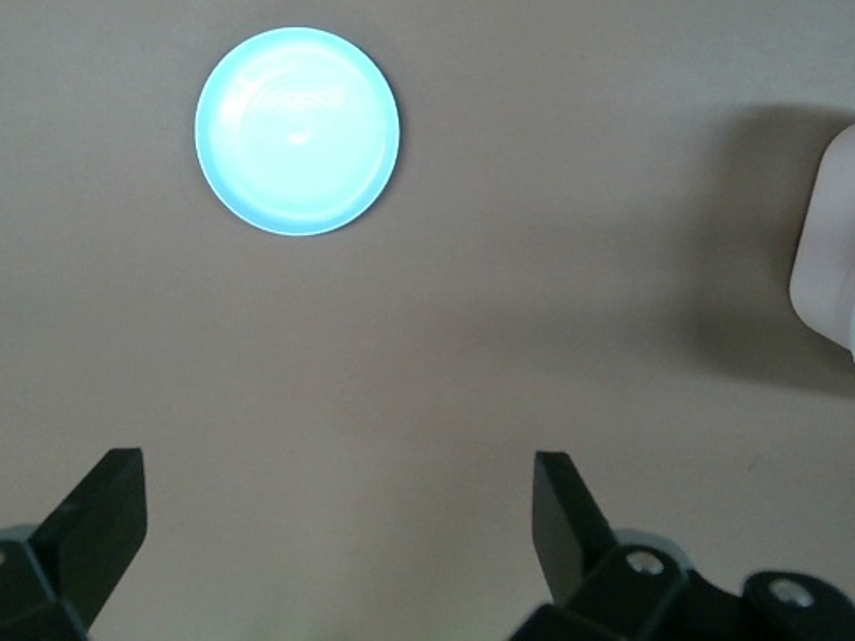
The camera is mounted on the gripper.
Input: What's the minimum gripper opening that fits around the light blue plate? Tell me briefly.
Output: The light blue plate measures 18.4 cm across.
